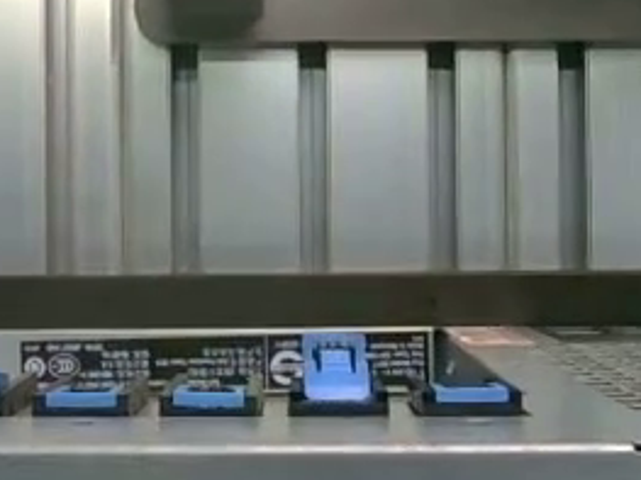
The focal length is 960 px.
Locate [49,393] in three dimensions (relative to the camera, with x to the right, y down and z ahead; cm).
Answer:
(-4.3, 2.4, 15.1)

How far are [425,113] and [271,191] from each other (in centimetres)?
5.3

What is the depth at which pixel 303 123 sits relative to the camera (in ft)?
0.98

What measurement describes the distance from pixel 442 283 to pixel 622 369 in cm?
9.0

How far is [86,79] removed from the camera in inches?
11.66

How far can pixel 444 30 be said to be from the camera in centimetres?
29.6

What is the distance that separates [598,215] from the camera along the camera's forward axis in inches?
11.82

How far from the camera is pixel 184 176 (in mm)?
297

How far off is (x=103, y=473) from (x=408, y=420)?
0.151 ft

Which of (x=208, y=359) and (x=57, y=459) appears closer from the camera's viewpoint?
(x=57, y=459)

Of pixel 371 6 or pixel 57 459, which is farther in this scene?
pixel 371 6

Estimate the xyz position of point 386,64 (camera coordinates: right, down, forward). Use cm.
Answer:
(2.0, -5.5, 30.0)

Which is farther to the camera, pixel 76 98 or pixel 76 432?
pixel 76 98

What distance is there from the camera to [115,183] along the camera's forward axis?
0.971ft

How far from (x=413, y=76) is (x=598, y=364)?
4.91 inches

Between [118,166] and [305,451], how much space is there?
0.18 m

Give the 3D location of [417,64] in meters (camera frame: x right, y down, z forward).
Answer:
(0.030, -0.055, 0.300)

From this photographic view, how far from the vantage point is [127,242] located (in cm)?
29.6

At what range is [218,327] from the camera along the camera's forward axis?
282 millimetres

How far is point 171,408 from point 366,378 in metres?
0.03

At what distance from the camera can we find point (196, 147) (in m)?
0.30

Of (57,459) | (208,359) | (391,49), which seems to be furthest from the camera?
(391,49)

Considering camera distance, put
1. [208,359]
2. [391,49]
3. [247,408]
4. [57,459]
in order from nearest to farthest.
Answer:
[57,459]
[247,408]
[208,359]
[391,49]
